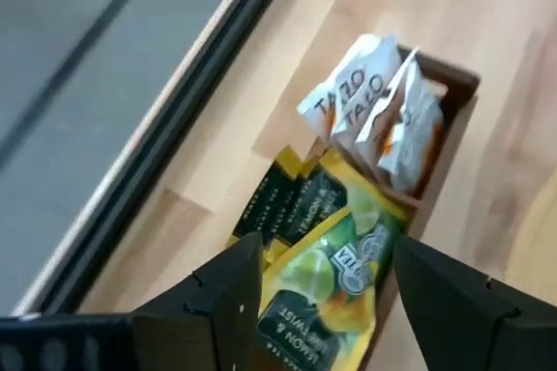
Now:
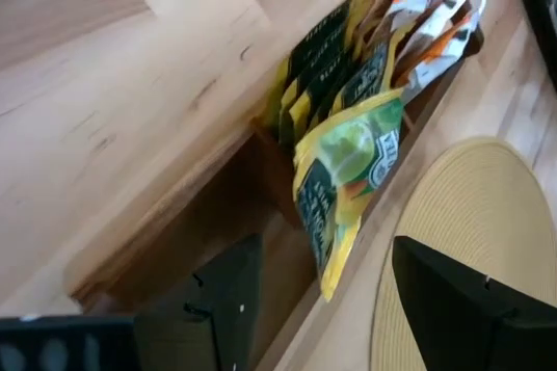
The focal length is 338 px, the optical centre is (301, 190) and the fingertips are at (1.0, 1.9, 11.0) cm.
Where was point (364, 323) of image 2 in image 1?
out of view
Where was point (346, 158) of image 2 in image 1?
[313, 279]
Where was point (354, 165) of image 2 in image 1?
[324, 282]
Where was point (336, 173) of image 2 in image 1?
[311, 292]
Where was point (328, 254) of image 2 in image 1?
[330, 362]
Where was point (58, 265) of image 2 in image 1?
out of view
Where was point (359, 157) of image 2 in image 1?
[322, 276]
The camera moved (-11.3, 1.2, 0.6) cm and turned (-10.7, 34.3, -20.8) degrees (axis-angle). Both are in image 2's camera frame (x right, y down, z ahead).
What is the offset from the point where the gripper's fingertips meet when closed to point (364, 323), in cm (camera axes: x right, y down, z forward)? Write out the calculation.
Match in image 1: out of view, so can't triangulate
Estimated depth ≈ 22.0 cm
Right of the camera = (x - centre x) · depth / focal length = (364 - 301) · 22.0 / 338 = 4.1 cm
Down from the camera = (y - centre y) · depth / focal length = (323 - 190) · 22.0 / 338 = 8.7 cm
Offset = (right, down, depth) - fingertips = (4.1, 8.7, 22.0) - (1.0, 1.9, 11.0) = (3.1, 6.8, 11.0) cm
Between the fingers? no
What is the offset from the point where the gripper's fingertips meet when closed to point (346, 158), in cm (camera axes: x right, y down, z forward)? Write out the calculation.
Match in image 1: (313, 279)
Lens distortion: small
With the camera's turn undone = (313, 279) rotated by (10.7, -34.3, 20.8) degrees = (67, 181)
Shift in x = 67 - 346 = -279 px
Pixels from centre = 67 - 301 = -234 px
Depth = (focal length · move right - pixels from centre · move ahead) / shift = (338 · (-11.3) - (-234) · 0.6) / (-279) = (-3819.4 - (-140.4)) / (-279) = -3679 / (-279) = 13.2 cm
Right of the camera = (x - centre x) · depth / focal length = (346 - 301) · 13.2 / 338 = 1.8 cm
Down from the camera = (y - centre y) · depth / focal length = (158 - 190) · 13.2 / 338 = -1.2 cm
Offset = (right, down, depth) - fingertips = (1.8, -1.2, 13.2) - (1.0, 1.9, 11.0) = (0.8, -3.1, 2.2) cm
Between the fingers? no
